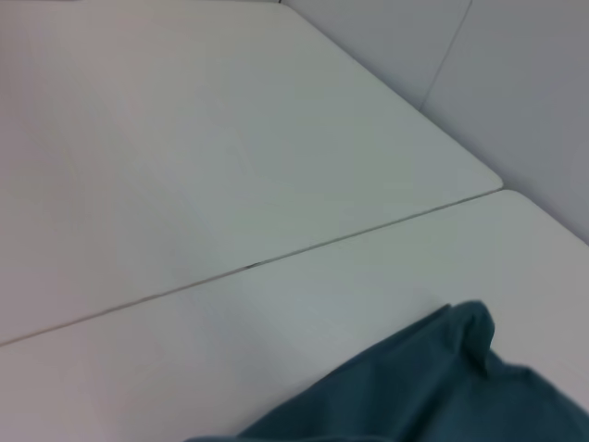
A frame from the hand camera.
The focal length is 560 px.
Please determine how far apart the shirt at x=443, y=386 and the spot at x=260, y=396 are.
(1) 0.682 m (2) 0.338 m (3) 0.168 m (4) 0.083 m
3
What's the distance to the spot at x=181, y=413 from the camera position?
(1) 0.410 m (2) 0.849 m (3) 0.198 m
1
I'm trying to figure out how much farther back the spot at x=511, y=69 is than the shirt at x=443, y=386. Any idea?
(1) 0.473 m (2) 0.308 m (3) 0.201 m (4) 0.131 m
2
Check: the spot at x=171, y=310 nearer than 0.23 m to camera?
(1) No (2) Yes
1
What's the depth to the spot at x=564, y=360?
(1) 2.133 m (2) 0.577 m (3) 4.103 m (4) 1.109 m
2
